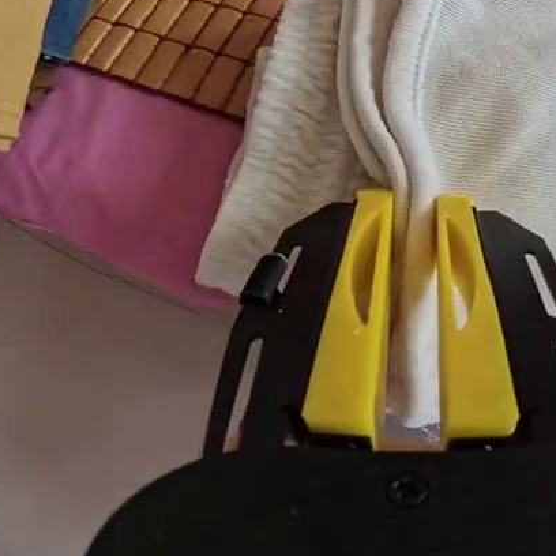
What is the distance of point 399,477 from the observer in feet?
0.177

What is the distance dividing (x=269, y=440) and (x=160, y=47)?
0.978 ft

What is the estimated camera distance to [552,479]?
45 millimetres

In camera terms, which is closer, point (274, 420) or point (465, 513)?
point (465, 513)

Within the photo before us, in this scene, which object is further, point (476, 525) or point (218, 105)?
point (218, 105)

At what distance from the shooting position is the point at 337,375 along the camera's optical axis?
7.4cm

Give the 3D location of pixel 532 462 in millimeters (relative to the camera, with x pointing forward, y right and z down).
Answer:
(48, 35, 31)

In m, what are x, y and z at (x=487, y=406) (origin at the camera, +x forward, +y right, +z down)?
(0.061, 0.035, 0.025)

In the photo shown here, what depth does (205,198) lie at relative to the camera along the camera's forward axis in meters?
0.270

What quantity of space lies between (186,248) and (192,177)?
4.9 centimetres

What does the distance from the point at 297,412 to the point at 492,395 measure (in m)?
0.036

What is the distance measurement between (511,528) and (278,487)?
0.034m

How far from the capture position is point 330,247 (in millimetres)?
98

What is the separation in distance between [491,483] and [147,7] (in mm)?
364

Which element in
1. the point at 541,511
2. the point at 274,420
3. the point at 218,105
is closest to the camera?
the point at 541,511

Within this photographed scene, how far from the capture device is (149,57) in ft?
0.880

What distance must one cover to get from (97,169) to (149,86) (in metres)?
0.071

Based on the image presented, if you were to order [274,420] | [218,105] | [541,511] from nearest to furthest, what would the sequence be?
[541,511] → [274,420] → [218,105]

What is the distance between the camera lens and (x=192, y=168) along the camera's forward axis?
269 millimetres

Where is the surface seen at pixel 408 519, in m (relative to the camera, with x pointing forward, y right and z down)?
(0.049, 0.015, 0.036)

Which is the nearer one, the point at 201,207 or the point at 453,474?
the point at 453,474

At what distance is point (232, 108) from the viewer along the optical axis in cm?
26.1

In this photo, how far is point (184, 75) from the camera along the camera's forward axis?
10.43 inches
